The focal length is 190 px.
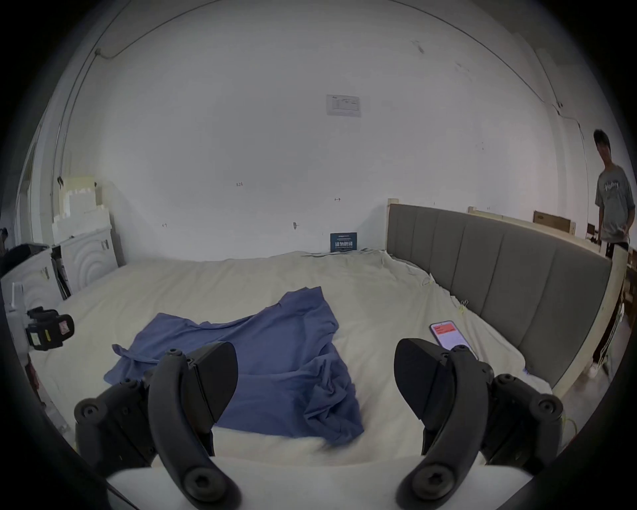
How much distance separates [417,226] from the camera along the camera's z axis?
76.7 centimetres

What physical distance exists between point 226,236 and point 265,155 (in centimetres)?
57.3

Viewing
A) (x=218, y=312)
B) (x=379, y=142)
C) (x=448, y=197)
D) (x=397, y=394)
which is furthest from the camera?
(x=448, y=197)

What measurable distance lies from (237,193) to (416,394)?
1.234 meters

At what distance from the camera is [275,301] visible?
0.617m

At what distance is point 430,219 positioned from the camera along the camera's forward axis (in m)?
0.670

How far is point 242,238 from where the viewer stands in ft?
3.781

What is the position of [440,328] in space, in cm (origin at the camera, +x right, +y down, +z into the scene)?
(33.1, 19.9, 42.2)

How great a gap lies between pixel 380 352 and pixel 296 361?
7.57 inches

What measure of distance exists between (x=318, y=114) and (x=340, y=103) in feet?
0.556

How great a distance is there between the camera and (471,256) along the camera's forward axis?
446 millimetres

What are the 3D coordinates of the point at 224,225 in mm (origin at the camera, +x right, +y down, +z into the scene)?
(-613, -192, 1118)

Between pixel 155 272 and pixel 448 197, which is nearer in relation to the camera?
pixel 155 272

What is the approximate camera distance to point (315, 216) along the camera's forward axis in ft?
3.799

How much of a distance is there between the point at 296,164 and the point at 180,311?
980 mm

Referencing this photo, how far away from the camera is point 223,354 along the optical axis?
3.32 inches

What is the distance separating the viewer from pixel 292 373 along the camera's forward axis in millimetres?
331

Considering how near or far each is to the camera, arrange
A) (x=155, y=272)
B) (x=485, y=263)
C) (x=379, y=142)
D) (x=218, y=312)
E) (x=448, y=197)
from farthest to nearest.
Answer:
1. (x=448, y=197)
2. (x=379, y=142)
3. (x=155, y=272)
4. (x=218, y=312)
5. (x=485, y=263)

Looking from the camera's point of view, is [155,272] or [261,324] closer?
[261,324]

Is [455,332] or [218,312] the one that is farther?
[218,312]

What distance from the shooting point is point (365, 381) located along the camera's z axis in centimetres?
31.6

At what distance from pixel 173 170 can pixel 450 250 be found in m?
1.630

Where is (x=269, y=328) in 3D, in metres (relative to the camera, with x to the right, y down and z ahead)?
(-0.134, 0.198, 0.474)
